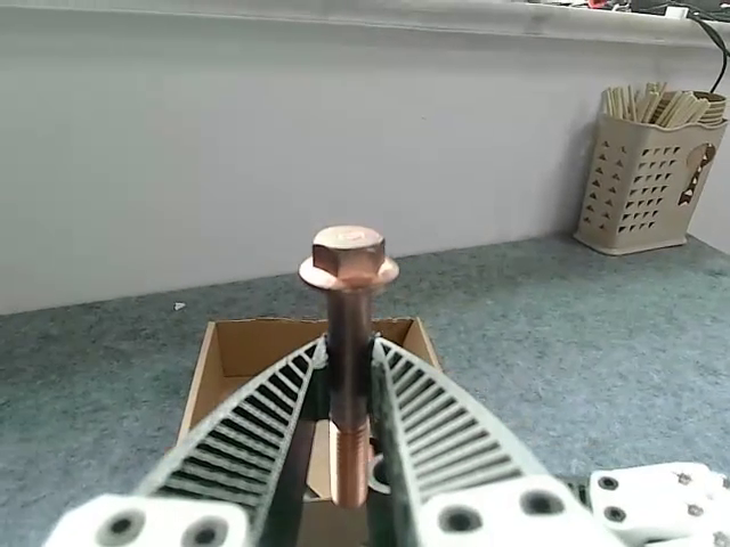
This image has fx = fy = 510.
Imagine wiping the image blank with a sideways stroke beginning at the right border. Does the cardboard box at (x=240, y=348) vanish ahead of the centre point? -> No.
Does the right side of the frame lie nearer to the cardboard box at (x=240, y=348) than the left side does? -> No.
